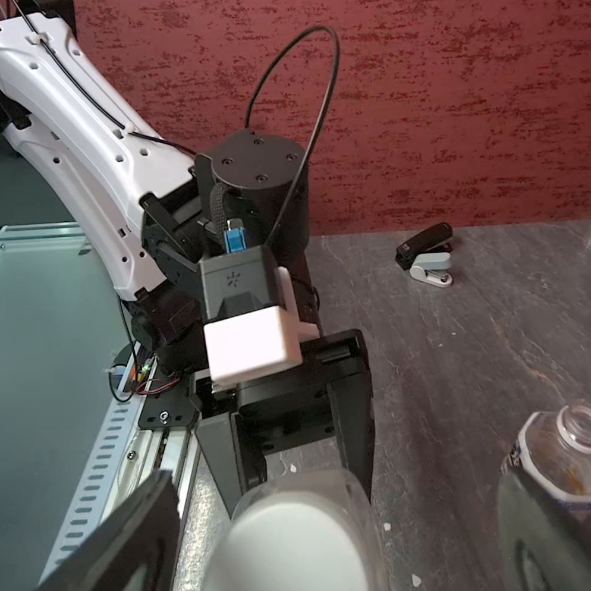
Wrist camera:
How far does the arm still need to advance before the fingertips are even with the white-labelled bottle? Close to 12.6 cm.
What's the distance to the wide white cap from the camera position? That's 8.8 cm.
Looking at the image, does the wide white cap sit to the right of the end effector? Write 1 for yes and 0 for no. 0
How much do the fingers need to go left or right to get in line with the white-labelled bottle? Should be 15.6 cm right.
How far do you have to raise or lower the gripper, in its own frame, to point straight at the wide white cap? About 0.6 cm down.
